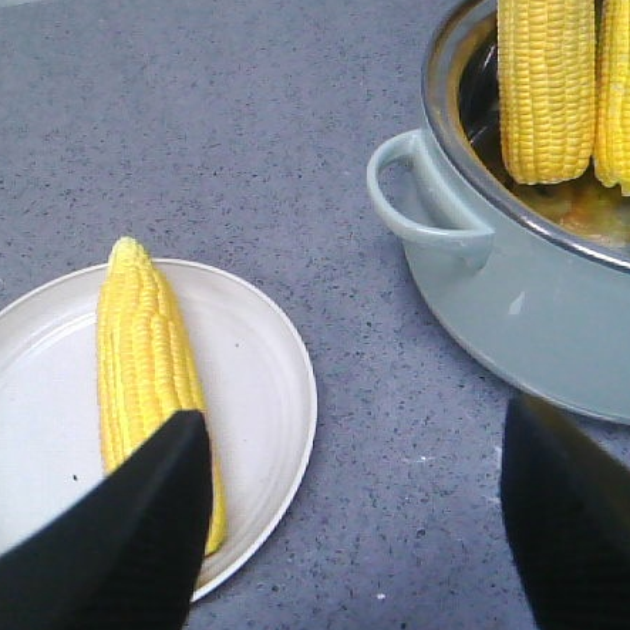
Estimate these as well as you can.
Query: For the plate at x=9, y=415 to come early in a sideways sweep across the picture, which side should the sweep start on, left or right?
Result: left
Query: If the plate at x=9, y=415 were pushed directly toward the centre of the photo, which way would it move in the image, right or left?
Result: right
